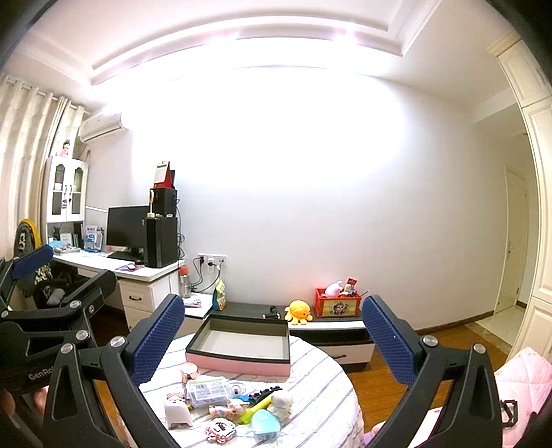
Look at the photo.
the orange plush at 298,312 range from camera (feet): 4.5
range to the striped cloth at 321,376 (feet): 1.5
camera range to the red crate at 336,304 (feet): 4.7
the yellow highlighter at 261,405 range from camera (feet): 1.1
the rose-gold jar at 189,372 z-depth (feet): 1.3
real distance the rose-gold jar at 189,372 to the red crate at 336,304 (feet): 4.1
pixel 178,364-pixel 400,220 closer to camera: pixel 178,364
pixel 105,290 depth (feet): 0.4
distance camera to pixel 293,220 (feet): 5.3
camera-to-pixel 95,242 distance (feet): 5.5
